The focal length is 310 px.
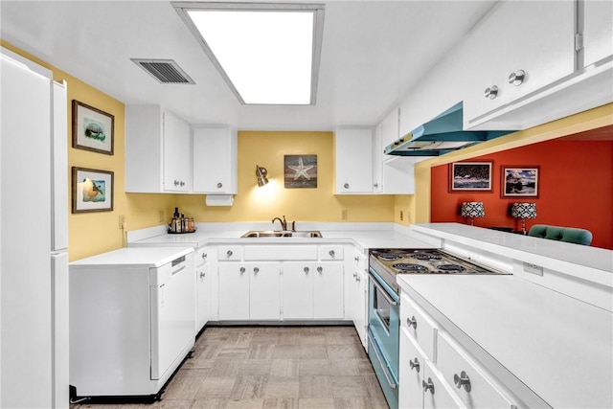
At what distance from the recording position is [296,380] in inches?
89.4

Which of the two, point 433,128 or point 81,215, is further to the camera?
point 81,215

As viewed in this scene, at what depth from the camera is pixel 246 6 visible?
1.21 metres

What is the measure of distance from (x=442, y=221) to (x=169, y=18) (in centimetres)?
308

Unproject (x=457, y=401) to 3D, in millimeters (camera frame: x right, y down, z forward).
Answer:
(485, 634, 993)

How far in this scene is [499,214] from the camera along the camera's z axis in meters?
3.37

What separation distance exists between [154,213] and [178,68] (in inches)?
73.5

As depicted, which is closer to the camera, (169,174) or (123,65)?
(123,65)

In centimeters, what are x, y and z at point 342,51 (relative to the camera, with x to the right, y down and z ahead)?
(19, -83, 167)

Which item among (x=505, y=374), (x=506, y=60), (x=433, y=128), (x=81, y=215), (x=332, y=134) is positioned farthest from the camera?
(x=332, y=134)

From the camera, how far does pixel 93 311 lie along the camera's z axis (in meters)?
2.01

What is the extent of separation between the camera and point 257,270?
3.13 m

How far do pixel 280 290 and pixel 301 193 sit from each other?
123 centimetres

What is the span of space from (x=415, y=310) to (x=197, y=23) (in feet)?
5.21

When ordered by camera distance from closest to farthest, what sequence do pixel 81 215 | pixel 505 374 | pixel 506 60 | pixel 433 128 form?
pixel 505 374
pixel 506 60
pixel 433 128
pixel 81 215

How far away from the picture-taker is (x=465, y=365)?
0.94 m

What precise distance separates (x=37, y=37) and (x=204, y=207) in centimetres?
235

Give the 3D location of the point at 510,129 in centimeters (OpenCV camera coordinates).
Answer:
(99, -36, 150)

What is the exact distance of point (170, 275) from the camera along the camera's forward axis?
7.41ft

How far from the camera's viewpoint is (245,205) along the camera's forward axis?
12.4ft

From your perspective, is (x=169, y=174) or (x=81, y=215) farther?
(x=169, y=174)

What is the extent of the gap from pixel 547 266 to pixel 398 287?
0.66 m

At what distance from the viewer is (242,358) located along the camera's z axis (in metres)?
2.58
